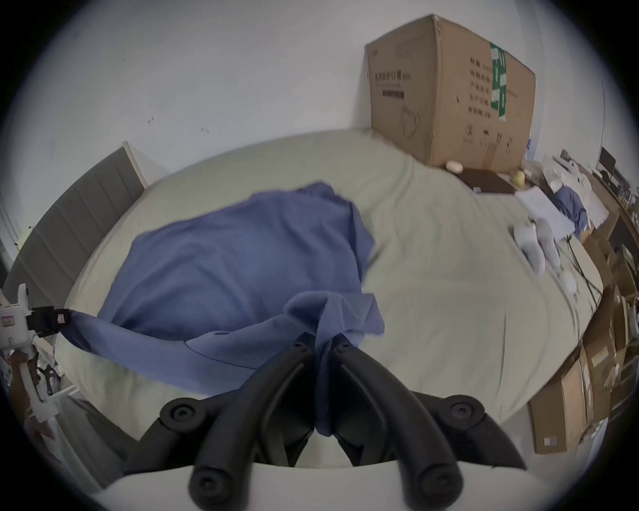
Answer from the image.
Find out if the surface at x=177, y=170 is farther than 400 mm from the camera
Write 1 for yes and 0 for no.
Answer: 1
What is the distance between the camera and the surface at x=160, y=273? Roughly is fine. Reply in plain English.
Answer: The z-distance from the camera to the surface at x=160, y=273 is 308 mm.
What's the camera's distance to the surface at x=480, y=267? Roughly is fine. Reply in plain English.
Answer: The camera sees the surface at x=480, y=267 at a depth of 238 mm.
depth of the surface at x=211, y=189 relative to the surface at x=253, y=264, how much more
Roughly is fine. Reply in plain English.
Answer: The surface at x=211, y=189 sits deeper in the scene than the surface at x=253, y=264, by 255 mm.
